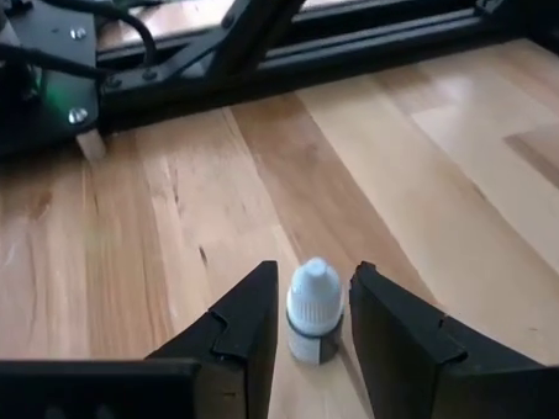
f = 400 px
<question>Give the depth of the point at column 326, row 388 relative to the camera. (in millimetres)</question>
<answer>approx. 135 millimetres</answer>
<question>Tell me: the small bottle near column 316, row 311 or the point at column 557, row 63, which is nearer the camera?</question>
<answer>the small bottle near column 316, row 311</answer>
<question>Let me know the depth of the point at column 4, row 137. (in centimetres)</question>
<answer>approx. 20.8 centimetres</answer>
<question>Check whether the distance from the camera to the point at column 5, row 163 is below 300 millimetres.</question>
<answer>yep</answer>
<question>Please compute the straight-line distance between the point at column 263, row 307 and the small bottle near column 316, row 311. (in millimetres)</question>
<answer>approx. 44 millimetres</answer>
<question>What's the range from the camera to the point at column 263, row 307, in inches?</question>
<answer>approx. 3.0 inches</answer>
